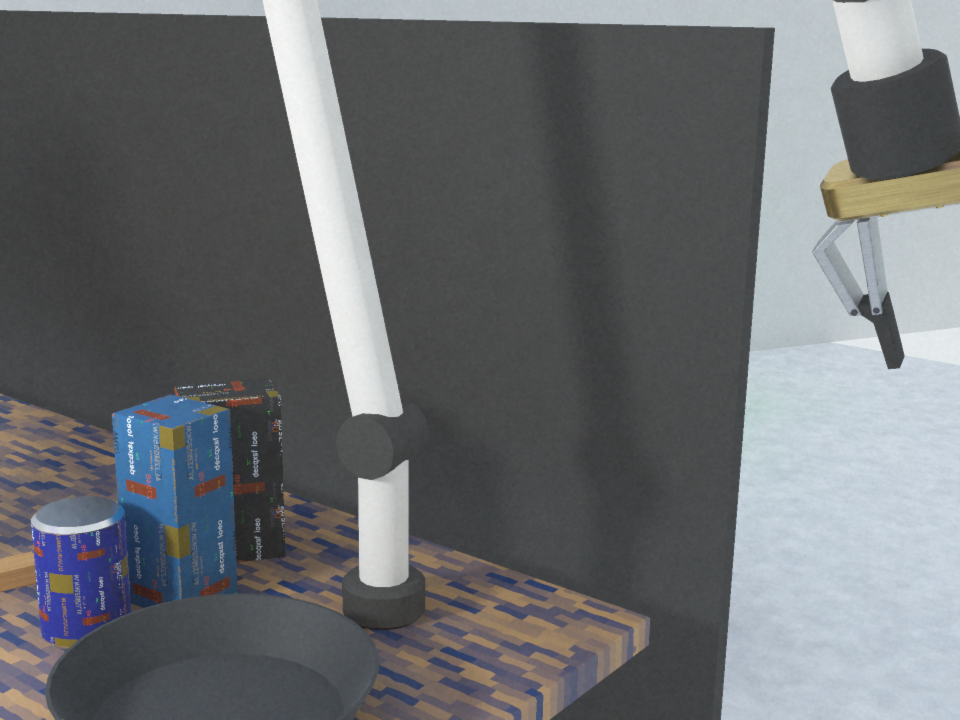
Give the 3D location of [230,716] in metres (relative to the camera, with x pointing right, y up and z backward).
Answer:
(-0.187, -0.266, -0.923)

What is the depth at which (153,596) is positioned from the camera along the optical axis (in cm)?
108.3

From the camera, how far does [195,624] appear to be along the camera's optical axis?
3.320ft

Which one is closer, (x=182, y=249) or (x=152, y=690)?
(x=152, y=690)

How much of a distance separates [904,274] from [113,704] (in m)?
4.97

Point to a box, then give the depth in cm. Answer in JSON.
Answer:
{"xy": [176, 499], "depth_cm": 103.8}

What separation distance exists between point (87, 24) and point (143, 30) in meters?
0.12

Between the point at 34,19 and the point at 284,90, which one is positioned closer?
the point at 284,90

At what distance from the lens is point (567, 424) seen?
126.0cm

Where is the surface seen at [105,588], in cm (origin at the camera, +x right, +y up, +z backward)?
(-30.8, -18.8, -101.5)

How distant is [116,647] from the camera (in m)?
0.97

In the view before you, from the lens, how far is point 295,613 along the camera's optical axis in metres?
1.01

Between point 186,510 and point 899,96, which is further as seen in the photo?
point 186,510

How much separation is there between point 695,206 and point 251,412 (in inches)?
17.76

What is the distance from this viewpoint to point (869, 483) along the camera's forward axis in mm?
3707

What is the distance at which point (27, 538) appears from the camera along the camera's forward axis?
4.049 ft

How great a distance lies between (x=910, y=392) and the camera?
461.4cm

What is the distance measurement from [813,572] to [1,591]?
2.38 m
